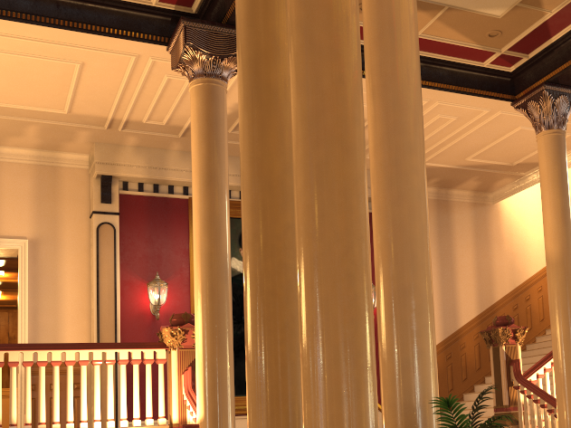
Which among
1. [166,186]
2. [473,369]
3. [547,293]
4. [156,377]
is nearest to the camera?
[156,377]

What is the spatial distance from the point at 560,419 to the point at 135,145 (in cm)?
739

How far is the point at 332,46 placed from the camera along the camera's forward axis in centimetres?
381

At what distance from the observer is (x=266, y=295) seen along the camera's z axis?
4288 millimetres

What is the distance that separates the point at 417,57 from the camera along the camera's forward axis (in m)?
5.05

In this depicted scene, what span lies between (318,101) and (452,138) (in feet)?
29.4

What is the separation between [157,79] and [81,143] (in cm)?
255

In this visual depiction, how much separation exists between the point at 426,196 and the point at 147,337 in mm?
8068

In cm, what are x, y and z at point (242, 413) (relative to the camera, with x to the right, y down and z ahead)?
(-64, 312, 1222)

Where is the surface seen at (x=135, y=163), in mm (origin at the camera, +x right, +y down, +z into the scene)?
(-2210, -713, 12354)

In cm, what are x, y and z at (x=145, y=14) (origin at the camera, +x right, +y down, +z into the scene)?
(-138, -193, 841)

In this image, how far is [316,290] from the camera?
3532mm

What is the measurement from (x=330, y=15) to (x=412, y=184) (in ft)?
4.22

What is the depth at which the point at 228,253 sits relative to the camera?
7.69 m

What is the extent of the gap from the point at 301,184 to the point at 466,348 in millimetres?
11314

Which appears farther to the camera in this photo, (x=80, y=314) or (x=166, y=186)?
(x=166, y=186)

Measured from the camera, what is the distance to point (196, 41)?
7.97 meters

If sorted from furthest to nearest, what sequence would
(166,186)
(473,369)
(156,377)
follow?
(473,369)
(166,186)
(156,377)

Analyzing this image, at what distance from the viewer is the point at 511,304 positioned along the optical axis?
14.8 m

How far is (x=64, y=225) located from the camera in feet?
40.6

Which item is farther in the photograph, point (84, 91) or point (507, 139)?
point (507, 139)

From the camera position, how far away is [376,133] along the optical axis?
193 inches

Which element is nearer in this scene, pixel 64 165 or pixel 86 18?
pixel 86 18
